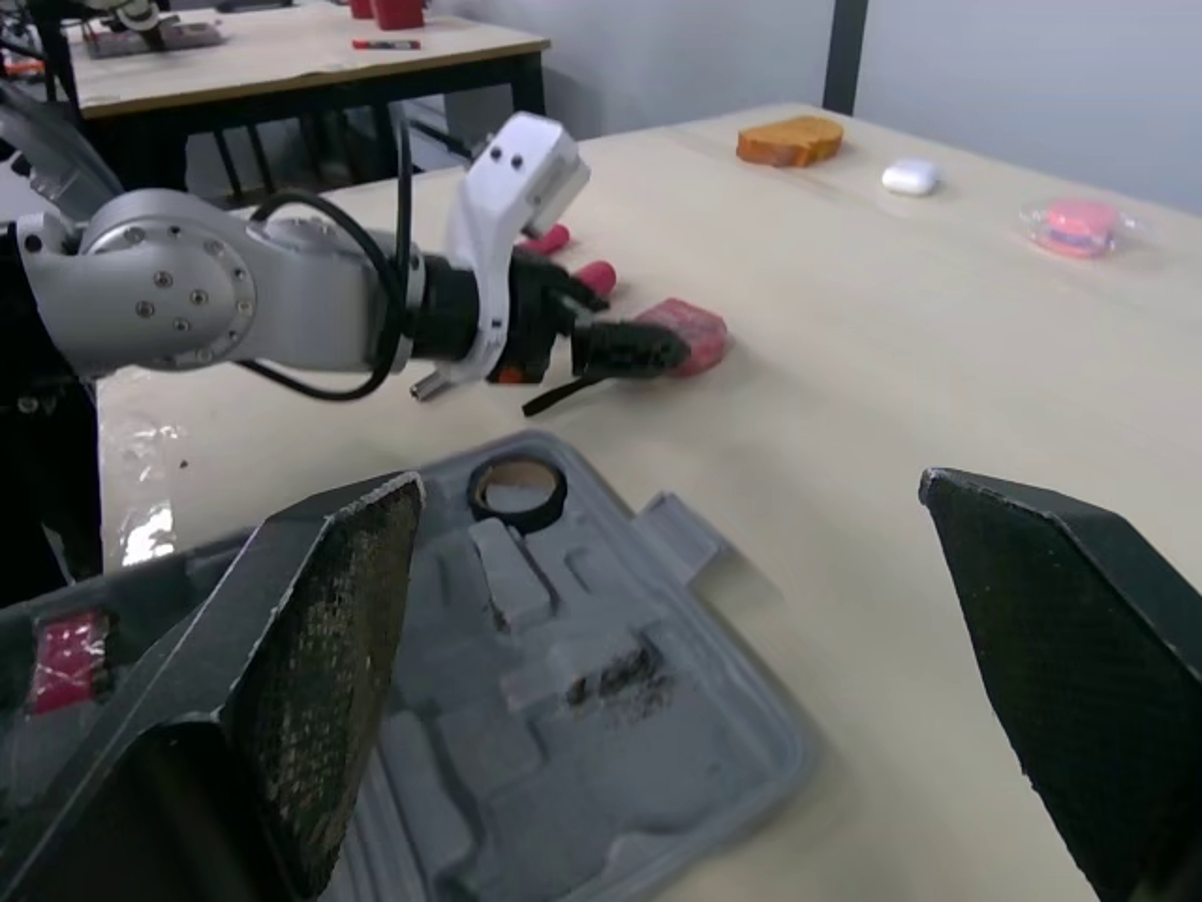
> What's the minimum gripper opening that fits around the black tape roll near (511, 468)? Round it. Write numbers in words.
five centimetres
